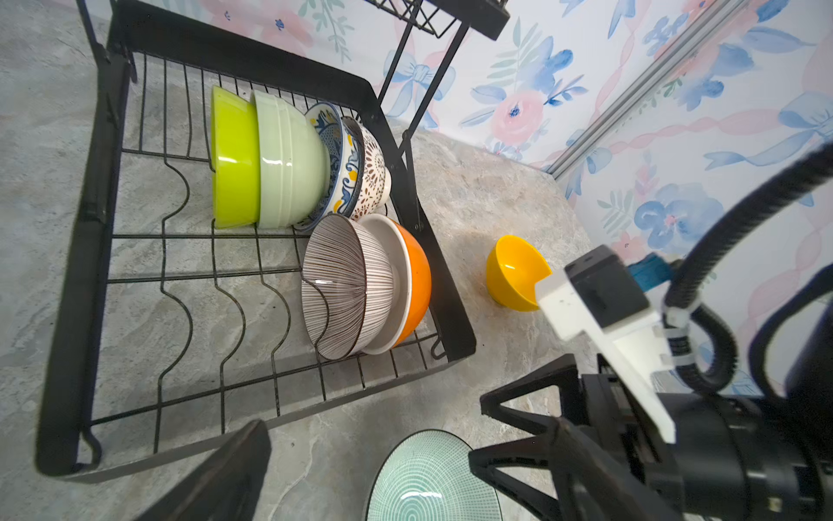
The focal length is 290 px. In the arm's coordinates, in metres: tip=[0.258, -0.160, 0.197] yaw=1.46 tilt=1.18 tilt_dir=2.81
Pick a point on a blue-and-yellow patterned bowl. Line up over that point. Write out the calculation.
Blue-and-yellow patterned bowl: at (325, 113)
Spot straight below the gripper: (302, 472)
Error right in the image ≈ -0.057 m, after correcting for the viewing angle (in raw pixels, the point is right of the landing spot)
Error up in the image ≈ 0.267 m
Image right, in the arm's axes = (cos(yaw), sin(yaw)) = (cos(1.46), sin(1.46)) = (0.111, 0.994)
Image up, in the arm's axes = (-sin(yaw), cos(yaw)) = (-0.994, 0.111)
Move = error right × image right + error up × image up = -0.057 × (0.111, 0.994) + 0.267 × (-0.994, 0.111) = (-0.272, -0.027) m
New position = tip + move = (0.258, -0.160) + (-0.272, -0.027) = (-0.014, -0.187) m
Distance to move = √((-0.272)² + (-0.027)²) = 0.273 m
Lined up before moving (within 0.02 m)? 0.273 ≥ 0.02, so no
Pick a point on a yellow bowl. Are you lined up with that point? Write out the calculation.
Yellow bowl: at (516, 265)
Spot straight below the gripper: (302, 472)
Error right in the image ≈ 0.257 m
Error up in the image ≈ 0.252 m
Image right, in the arm's axes = (cos(yaw), sin(yaw)) = (cos(1.46), sin(1.46)) = (0.111, 0.994)
Image up, in the arm's axes = (-sin(yaw), cos(yaw)) = (-0.994, 0.111)
Move = error right × image right + error up × image up = 0.257 × (0.111, 0.994) + 0.252 × (-0.994, 0.111) = (-0.222, 0.283) m
New position = tip + move = (0.258, -0.160) + (-0.222, 0.283) = (0.036, 0.123) m
Distance to move = √((-0.222)² + 0.283²) = 0.360 m
Lined up (within 0.02 m)? 0.360 ≥ 0.02, so no
